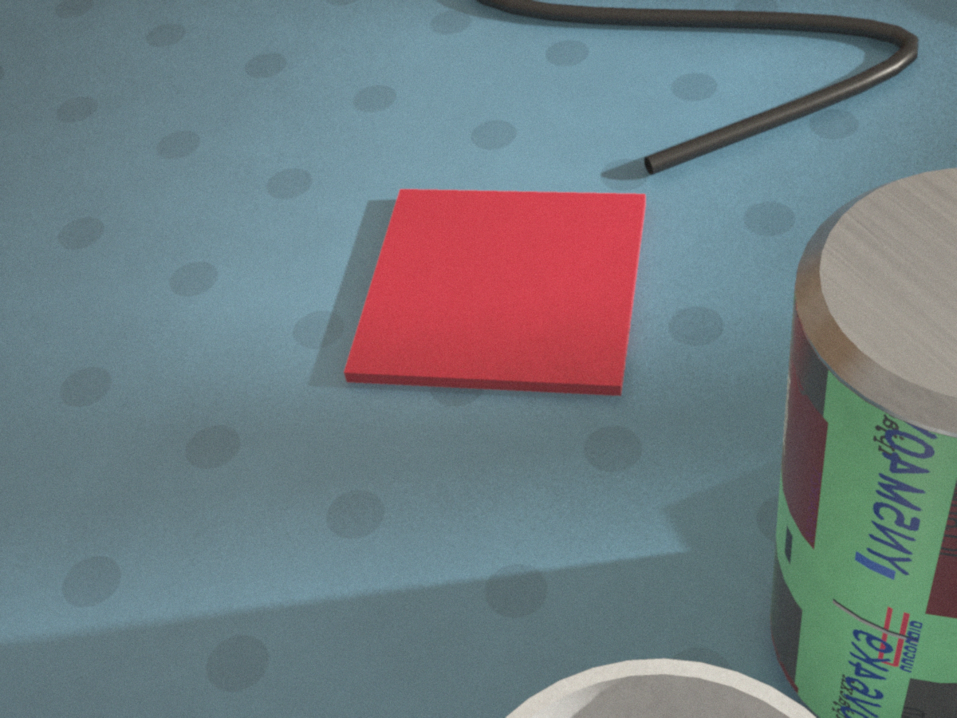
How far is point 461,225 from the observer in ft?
1.427

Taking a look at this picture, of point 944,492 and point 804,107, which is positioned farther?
point 804,107

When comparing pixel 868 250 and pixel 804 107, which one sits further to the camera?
pixel 804 107

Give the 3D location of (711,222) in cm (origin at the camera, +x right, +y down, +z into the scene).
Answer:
(7.4, -4.3, 42.8)

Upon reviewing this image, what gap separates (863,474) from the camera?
0.238 m

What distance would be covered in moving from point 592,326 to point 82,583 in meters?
0.160

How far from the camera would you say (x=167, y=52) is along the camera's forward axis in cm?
53.0

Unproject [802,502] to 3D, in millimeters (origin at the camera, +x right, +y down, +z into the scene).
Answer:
(63, 28, 265)

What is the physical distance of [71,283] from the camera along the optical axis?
44.5 centimetres

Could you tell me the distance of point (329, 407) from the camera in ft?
1.297

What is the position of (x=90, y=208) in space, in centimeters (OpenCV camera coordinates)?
(-13.5, -5.2, 47.0)

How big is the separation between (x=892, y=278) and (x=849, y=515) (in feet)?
0.148

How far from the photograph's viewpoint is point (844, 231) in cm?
24.5

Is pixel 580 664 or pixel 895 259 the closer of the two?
pixel 895 259

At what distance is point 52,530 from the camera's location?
0.377 m

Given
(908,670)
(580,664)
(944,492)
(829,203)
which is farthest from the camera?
(829,203)

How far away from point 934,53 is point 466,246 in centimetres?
18.3

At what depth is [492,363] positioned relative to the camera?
1.290ft

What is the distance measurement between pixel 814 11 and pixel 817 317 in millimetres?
295

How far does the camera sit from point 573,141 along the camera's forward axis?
18.24 inches

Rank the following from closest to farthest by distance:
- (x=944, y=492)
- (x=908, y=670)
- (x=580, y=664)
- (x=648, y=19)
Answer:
(x=944, y=492)
(x=908, y=670)
(x=580, y=664)
(x=648, y=19)

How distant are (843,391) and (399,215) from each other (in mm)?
236
